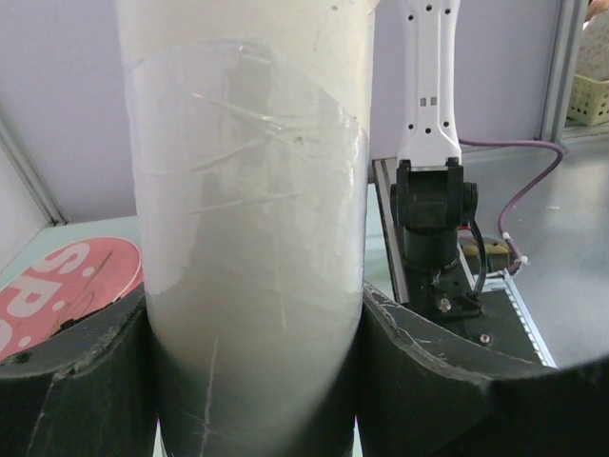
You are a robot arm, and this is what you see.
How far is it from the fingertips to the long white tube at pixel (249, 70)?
9.0 cm

